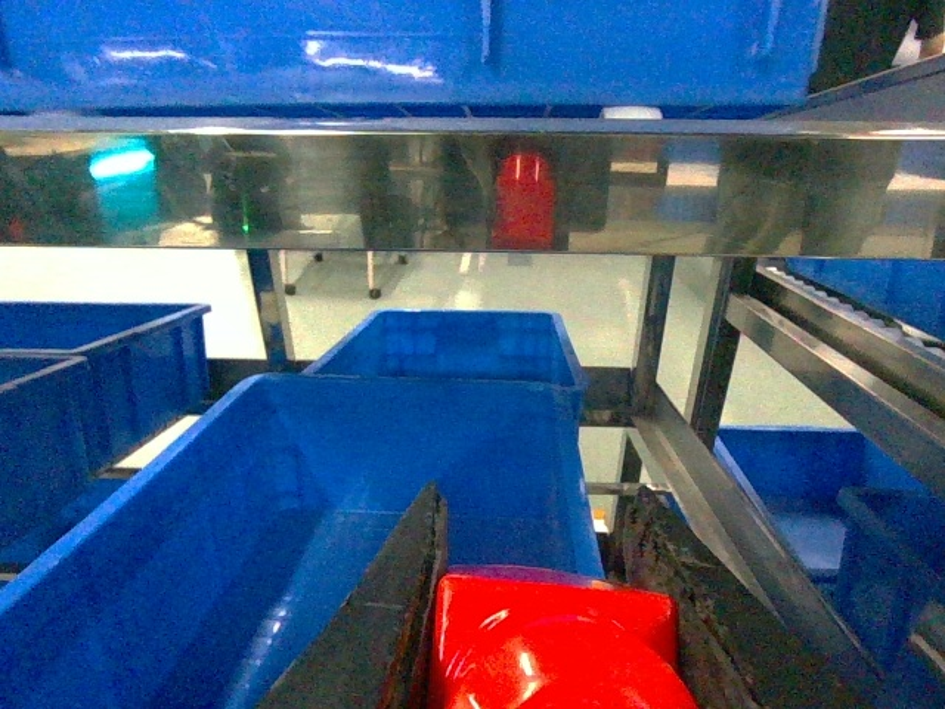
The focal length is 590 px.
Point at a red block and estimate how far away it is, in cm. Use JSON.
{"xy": [554, 643], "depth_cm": 6.7}
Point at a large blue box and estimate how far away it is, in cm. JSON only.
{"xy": [297, 504], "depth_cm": 66.0}
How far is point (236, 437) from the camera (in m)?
0.559
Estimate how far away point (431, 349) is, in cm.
105.7
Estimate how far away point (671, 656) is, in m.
0.078
